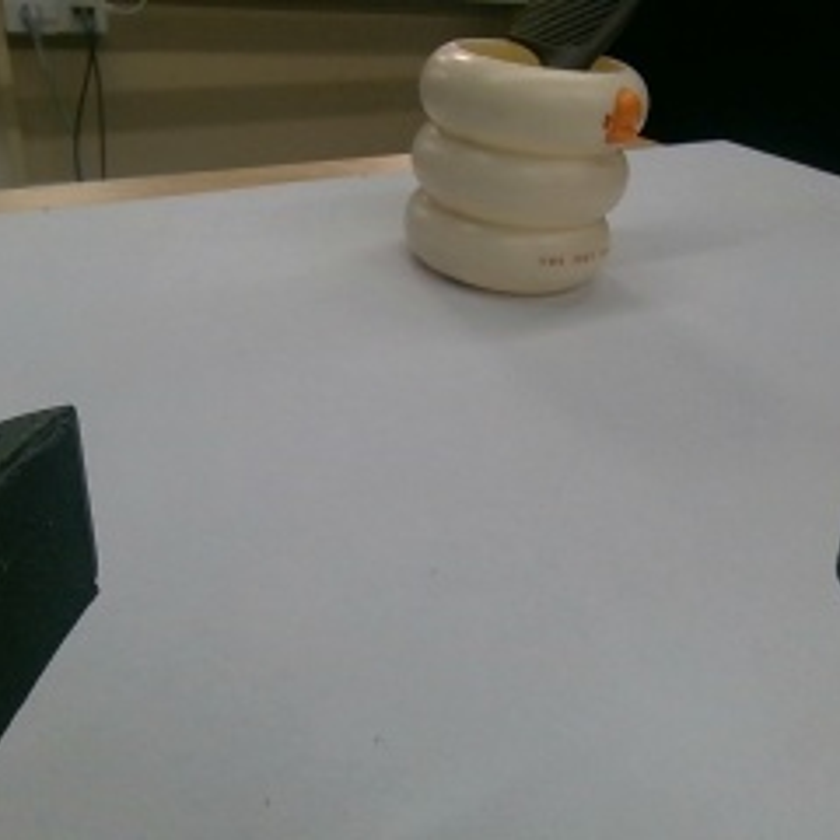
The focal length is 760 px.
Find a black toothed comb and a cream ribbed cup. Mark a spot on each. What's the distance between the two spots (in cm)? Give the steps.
Black toothed comb: pixel (558, 40), depth ≈ 34.5 cm
Cream ribbed cup: pixel (526, 134), depth ≈ 31.4 cm
Gap across the image ≈ 5.9 cm
Depth gap = 34.5 - 31.4 = 3.1 cm
Distance = sqrt(gap across the image^2 + depth gap^2) = sqrt(5.9^2 + 3.1^2) = 6.7 cm
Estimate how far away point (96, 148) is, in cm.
145.4
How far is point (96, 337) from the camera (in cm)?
28.9
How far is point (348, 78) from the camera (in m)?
1.64
